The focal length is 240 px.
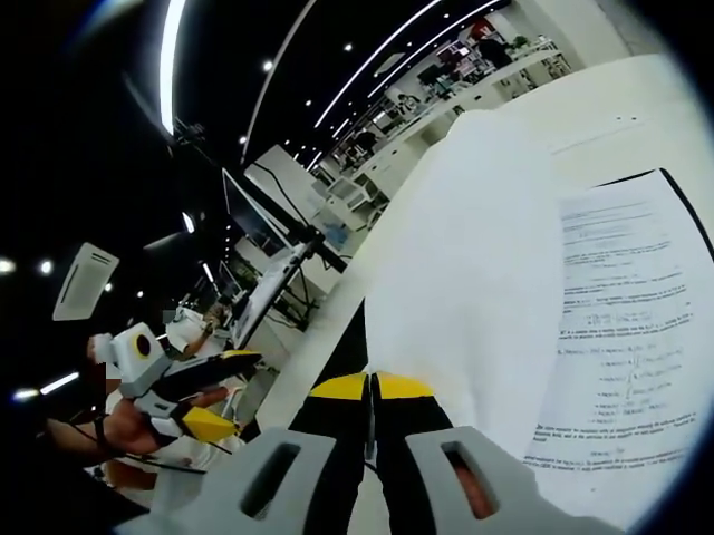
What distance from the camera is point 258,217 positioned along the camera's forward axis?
465 mm

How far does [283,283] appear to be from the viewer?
465mm

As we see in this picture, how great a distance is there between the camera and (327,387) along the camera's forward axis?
9.3 centimetres

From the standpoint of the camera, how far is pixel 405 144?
2228mm

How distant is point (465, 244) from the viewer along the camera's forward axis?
0.942 ft

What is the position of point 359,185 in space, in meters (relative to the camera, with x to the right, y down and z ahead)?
(-0.078, -1.180, 3.034)

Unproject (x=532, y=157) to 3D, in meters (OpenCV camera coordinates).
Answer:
(0.280, -0.194, 0.287)

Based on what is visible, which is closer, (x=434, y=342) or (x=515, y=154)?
(x=434, y=342)

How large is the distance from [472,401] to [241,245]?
592.7 cm

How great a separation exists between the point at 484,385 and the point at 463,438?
0.377ft

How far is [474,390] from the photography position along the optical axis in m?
0.148

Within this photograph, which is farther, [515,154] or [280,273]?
[280,273]

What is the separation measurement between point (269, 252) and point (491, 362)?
0.651 metres

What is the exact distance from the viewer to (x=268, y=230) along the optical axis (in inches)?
19.16

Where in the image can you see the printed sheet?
(624, 336)

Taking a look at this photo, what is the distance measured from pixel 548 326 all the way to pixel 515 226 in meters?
0.139

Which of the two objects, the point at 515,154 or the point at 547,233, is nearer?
the point at 547,233

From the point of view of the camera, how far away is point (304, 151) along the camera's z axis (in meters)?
5.139

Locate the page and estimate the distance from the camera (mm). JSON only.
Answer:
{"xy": [480, 245], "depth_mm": 261}
